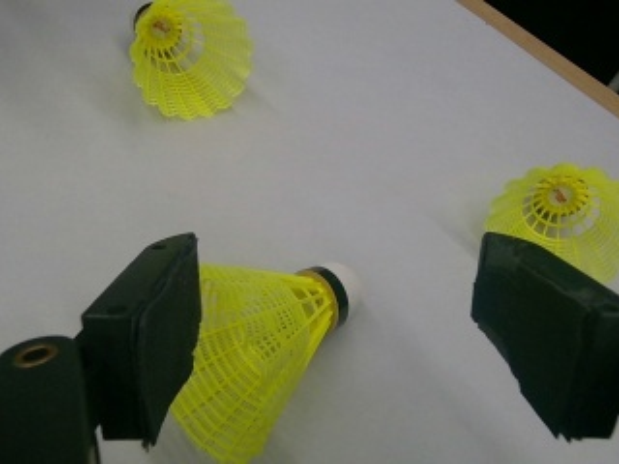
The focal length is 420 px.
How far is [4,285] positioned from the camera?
6.10 inches

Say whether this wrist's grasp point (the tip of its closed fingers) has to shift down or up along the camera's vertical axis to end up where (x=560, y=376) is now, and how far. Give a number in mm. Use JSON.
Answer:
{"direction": "down", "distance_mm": 18}

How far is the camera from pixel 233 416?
141 mm

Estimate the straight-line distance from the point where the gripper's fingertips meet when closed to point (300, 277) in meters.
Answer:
0.045

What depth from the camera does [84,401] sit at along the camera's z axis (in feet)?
0.173

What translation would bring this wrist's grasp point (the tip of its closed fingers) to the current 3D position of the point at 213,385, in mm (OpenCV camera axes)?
(-40, 47, 33)

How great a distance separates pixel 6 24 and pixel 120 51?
0.210 ft

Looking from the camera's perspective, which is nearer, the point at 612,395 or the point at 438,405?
the point at 612,395

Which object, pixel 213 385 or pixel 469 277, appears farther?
pixel 469 277

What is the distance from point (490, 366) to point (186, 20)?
0.754 ft

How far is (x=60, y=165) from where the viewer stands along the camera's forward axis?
19.2 cm

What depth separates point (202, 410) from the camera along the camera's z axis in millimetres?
142

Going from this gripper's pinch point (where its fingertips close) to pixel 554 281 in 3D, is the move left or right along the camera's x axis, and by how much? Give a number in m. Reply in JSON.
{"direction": "right", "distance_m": 0.037}

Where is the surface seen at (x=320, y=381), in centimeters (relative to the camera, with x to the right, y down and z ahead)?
(0.4, 5.9, 16.5)

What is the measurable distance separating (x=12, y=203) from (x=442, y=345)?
0.195m

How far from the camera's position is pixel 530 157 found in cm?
29.1

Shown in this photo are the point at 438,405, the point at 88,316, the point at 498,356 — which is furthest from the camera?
the point at 498,356

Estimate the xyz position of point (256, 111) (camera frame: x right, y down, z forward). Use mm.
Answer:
(-31, -71, 247)

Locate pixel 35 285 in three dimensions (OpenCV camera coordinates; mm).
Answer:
(-105, 20, 158)

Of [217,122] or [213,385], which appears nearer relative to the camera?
[213,385]

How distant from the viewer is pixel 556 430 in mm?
74

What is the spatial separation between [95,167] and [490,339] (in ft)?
0.598

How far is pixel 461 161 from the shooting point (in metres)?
0.269

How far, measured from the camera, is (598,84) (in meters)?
0.437

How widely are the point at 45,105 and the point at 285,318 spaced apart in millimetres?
171

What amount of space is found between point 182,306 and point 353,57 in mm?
276

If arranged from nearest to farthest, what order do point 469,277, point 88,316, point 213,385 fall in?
point 88,316
point 213,385
point 469,277
